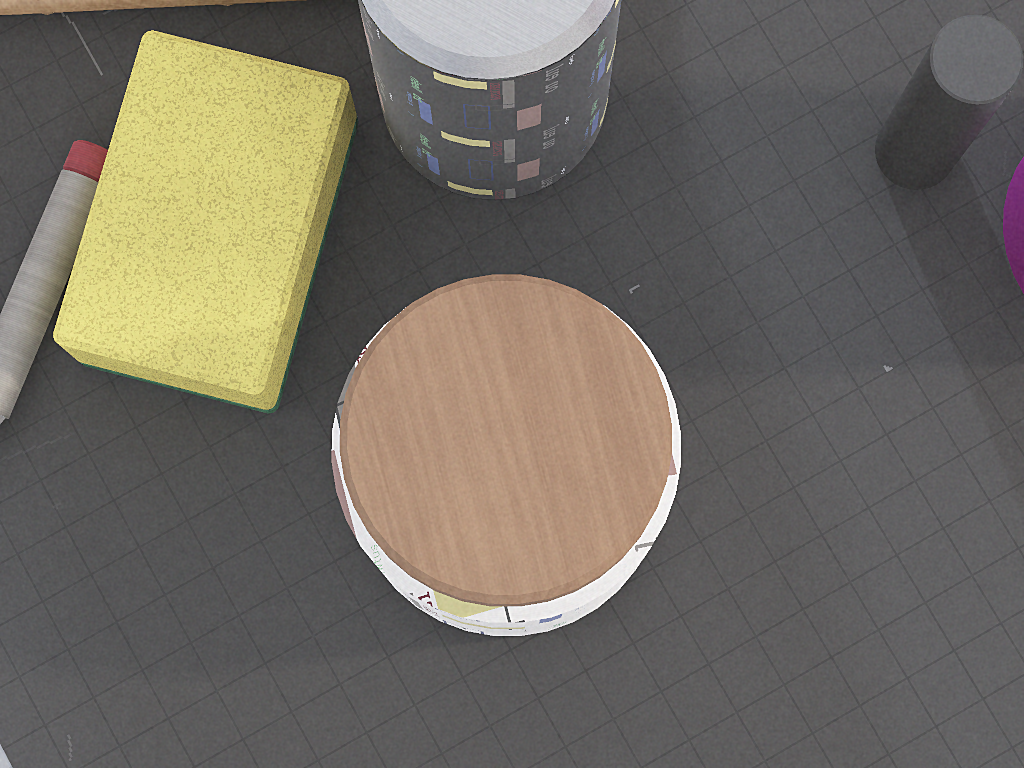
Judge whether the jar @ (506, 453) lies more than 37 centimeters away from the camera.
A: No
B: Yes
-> B
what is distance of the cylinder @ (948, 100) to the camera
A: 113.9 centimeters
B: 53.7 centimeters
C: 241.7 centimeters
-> B
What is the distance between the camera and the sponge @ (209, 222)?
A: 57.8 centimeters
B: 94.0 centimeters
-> A
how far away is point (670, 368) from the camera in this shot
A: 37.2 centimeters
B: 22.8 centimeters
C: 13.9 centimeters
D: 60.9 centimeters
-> D
